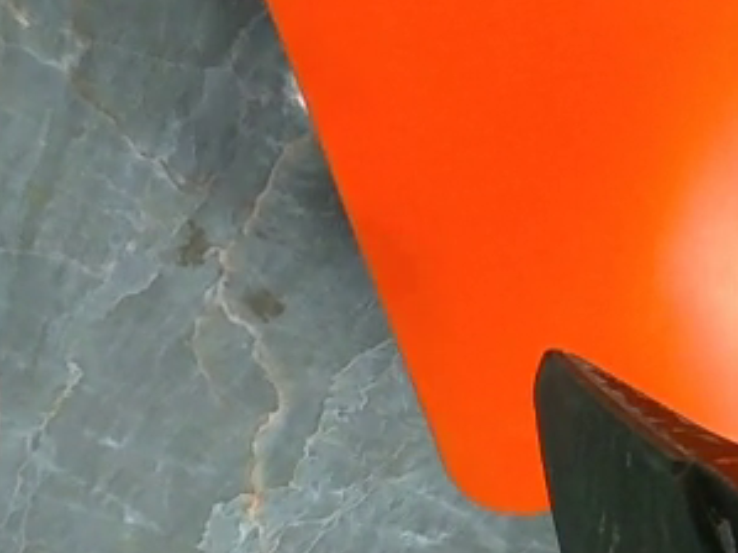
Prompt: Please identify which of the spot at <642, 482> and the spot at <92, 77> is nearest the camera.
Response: The spot at <642, 482>.

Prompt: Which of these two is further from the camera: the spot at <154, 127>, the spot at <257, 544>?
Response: The spot at <257, 544> is farther.

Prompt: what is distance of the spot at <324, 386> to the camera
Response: 27.8 cm from the camera.

